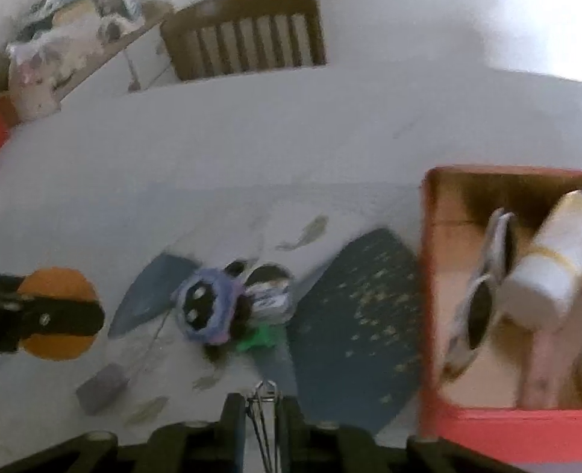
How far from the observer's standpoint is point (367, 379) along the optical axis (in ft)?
0.85

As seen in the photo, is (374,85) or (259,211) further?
(374,85)

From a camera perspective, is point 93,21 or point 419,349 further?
point 93,21

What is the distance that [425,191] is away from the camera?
283 millimetres

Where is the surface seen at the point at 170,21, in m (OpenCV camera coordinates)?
(-0.327, -0.620, 1.141)

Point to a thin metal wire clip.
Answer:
(267, 450)

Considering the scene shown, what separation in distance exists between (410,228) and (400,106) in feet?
0.70

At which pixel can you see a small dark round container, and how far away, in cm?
[270,290], 30.4 cm

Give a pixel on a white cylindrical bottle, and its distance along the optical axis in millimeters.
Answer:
(556, 257), 236 millimeters

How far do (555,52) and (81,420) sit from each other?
1.38 meters

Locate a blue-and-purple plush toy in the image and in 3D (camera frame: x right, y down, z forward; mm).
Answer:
(206, 308), at (-51, 44, 268)

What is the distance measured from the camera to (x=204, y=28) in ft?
3.86

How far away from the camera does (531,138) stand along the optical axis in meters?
0.42

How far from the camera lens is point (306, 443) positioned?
0.09m

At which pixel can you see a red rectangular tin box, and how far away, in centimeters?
[568, 426], 16.3 centimeters

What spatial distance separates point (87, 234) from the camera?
435 mm

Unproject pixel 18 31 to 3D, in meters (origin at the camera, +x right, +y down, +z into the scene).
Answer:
(-0.693, -0.572, 0.933)

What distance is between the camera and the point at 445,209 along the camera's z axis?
0.32 meters

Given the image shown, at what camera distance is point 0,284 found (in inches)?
8.73

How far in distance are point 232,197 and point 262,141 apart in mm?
102

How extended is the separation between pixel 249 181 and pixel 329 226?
112mm

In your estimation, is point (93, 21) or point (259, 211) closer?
point (259, 211)
